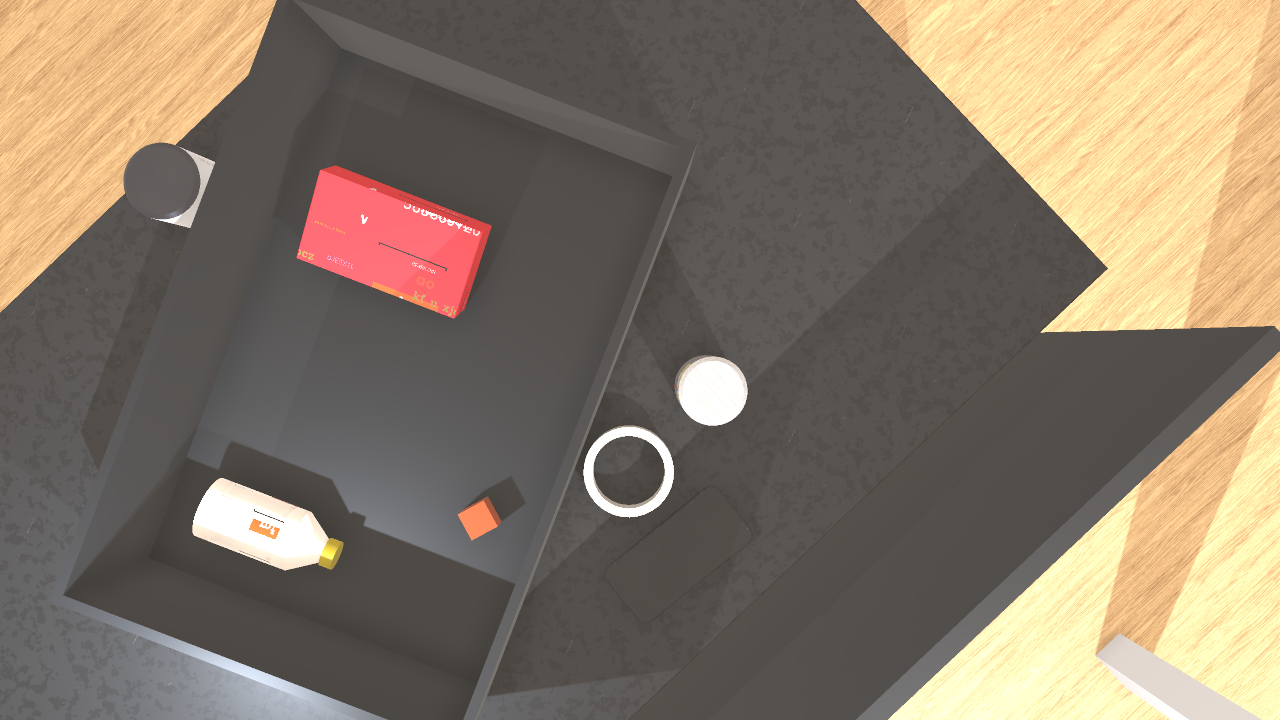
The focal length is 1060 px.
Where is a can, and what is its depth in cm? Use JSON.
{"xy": [167, 182], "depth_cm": 101.8}
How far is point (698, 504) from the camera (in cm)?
112.5
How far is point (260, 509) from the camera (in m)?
1.08
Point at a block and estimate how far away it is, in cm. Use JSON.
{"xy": [479, 518], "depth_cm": 110.0}
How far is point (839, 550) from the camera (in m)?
1.42
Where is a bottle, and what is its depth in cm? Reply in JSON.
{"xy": [263, 527], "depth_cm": 106.8}
